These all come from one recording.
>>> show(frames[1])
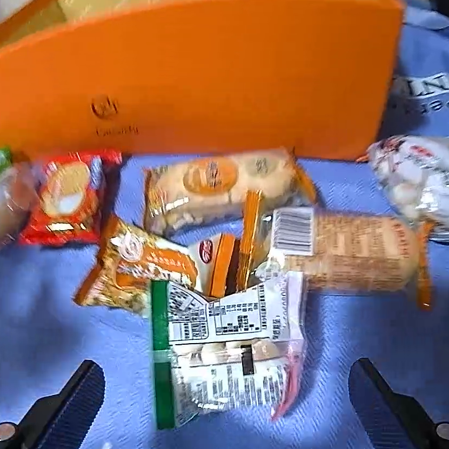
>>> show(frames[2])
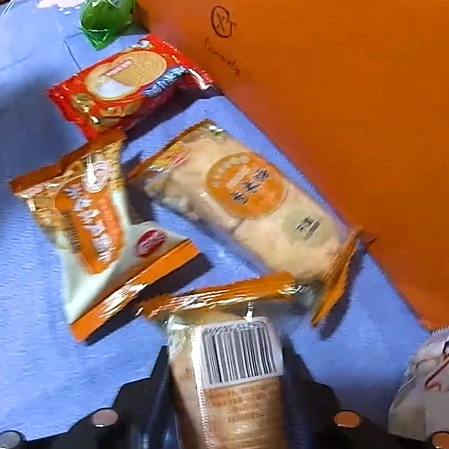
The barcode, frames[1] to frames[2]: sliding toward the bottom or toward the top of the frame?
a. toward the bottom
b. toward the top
a. toward the bottom

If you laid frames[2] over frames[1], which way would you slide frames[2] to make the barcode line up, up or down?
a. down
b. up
b. up

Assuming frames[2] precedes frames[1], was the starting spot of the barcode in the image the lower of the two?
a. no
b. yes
b. yes

